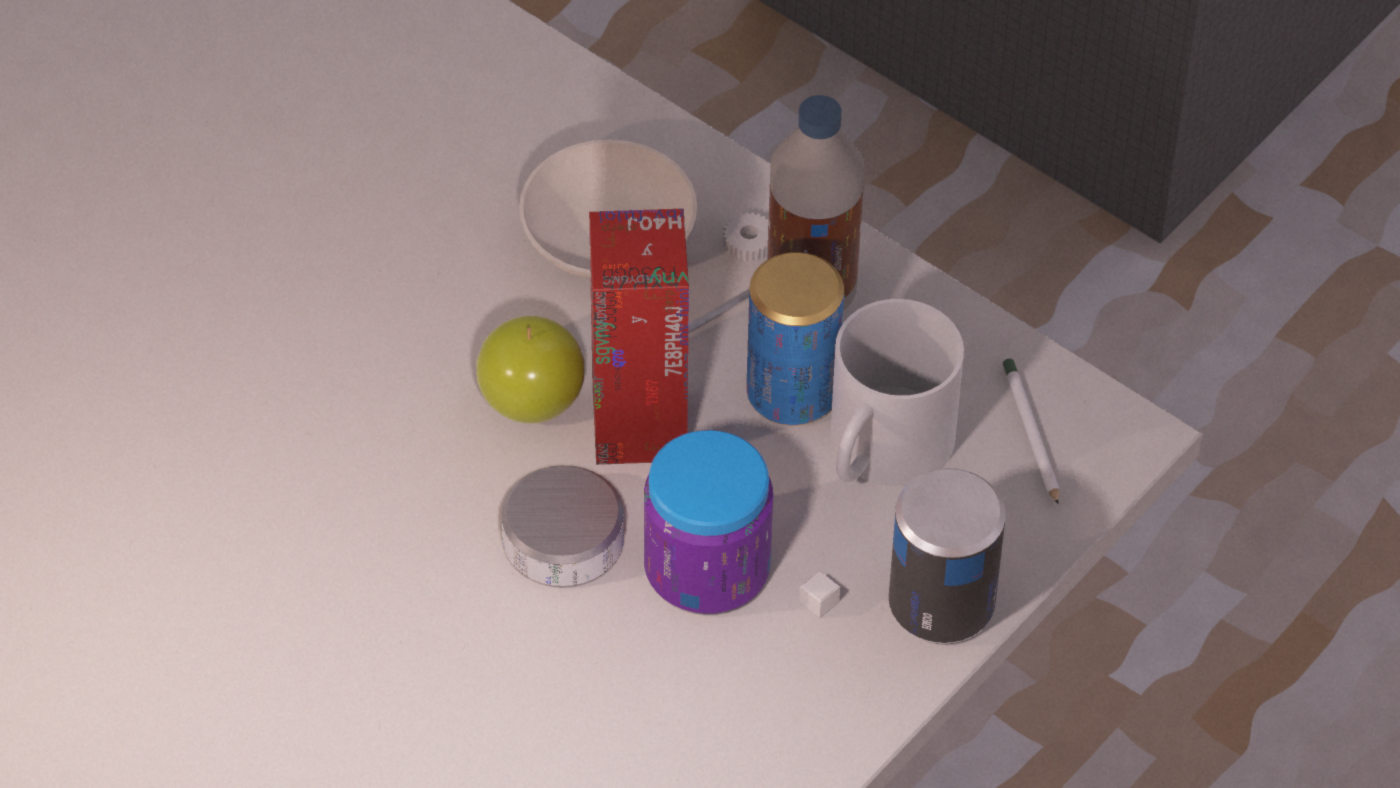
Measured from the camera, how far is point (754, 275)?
2807mm

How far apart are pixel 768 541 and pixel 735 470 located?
6.2cm

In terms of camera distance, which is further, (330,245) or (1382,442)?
(1382,442)

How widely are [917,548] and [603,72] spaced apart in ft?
1.893

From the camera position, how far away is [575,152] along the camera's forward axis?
2994mm

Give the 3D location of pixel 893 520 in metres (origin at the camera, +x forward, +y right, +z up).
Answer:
(2.826, 0.136, -0.089)

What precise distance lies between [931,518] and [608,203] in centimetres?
44.2

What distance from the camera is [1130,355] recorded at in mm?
3903

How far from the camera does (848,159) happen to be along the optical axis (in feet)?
9.290

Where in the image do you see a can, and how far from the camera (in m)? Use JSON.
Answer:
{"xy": [793, 337], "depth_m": 2.793}

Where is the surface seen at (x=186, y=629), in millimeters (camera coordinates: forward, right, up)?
(2763, -353, -162)

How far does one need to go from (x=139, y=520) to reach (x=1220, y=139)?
1.499 metres

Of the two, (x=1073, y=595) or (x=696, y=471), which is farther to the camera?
(x=1073, y=595)

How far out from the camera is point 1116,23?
3.813 m

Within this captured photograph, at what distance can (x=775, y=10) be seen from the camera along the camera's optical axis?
417.6cm

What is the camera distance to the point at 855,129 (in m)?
4.081

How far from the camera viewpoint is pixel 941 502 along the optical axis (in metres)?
2.699

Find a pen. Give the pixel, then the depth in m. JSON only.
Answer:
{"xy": [1031, 429], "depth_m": 2.866}

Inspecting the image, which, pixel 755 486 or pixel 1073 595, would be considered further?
pixel 1073 595
